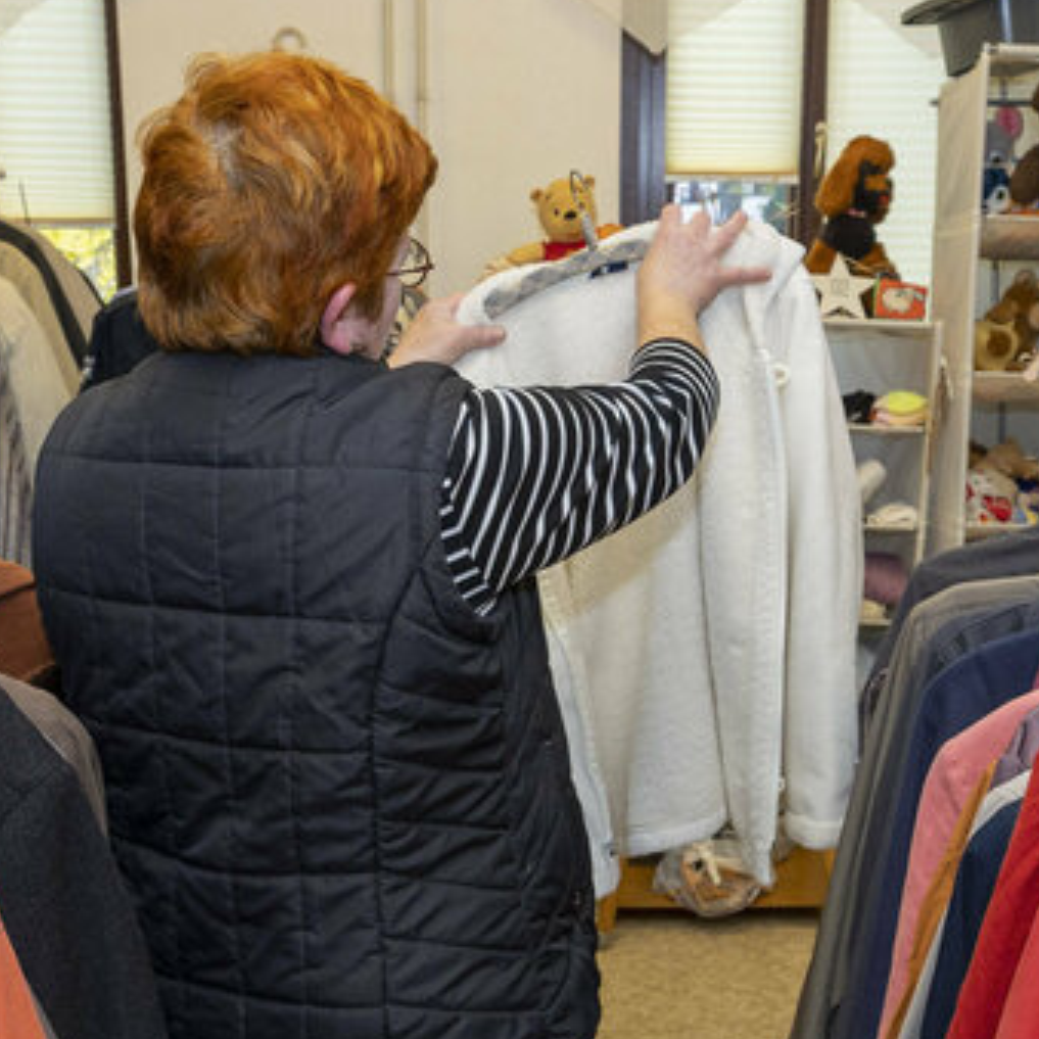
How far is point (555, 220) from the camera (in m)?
3.398
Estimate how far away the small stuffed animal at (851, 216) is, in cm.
346.7
